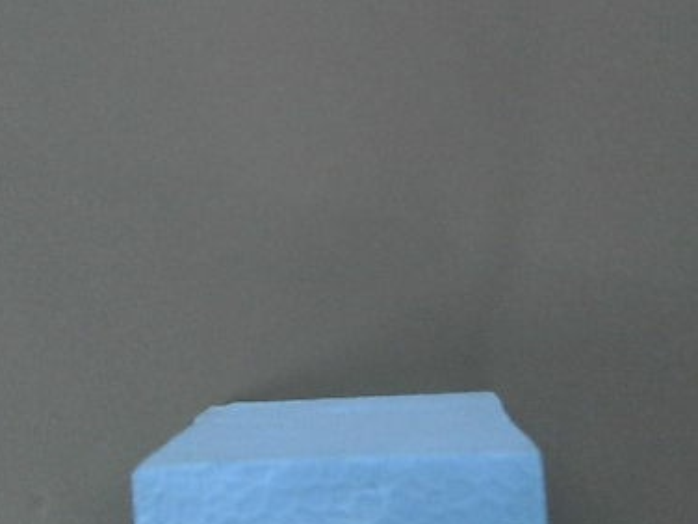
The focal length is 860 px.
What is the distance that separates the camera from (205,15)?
0.196 m

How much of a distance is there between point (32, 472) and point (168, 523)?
0.278 ft

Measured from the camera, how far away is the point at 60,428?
0.647 ft

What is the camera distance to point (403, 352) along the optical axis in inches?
7.57

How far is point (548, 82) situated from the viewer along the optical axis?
191 mm

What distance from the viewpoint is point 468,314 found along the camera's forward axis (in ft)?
0.628

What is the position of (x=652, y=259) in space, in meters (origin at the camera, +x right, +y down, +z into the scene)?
(0.064, -0.001, 0.189)

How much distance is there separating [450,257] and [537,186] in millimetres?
24

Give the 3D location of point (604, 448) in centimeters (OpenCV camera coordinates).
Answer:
(5.4, 3.9, 18.9)

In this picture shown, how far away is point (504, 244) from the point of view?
0.191 meters

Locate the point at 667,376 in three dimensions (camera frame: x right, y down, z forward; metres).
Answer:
(0.067, 0.024, 0.189)

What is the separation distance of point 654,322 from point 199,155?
10.6 cm

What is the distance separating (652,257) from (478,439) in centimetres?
7.5

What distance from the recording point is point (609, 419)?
189 millimetres

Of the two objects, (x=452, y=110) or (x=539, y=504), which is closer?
(x=539, y=504)

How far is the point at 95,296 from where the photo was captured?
0.647 feet

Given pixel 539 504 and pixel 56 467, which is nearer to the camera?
pixel 539 504

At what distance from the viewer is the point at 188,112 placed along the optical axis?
19.6 centimetres

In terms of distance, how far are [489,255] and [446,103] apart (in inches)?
1.38
